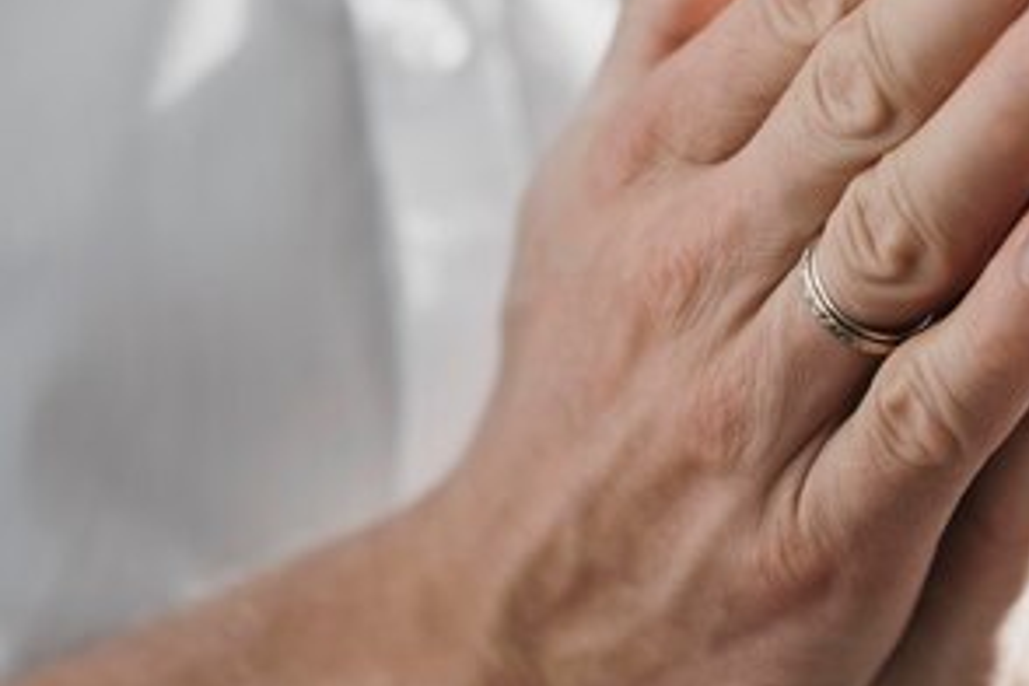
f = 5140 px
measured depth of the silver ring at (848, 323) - 0.838 meters.
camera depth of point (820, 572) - 0.857 meters.
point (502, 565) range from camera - 0.896 meters.
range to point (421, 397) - 0.979 meters.
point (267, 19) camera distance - 0.981 meters.
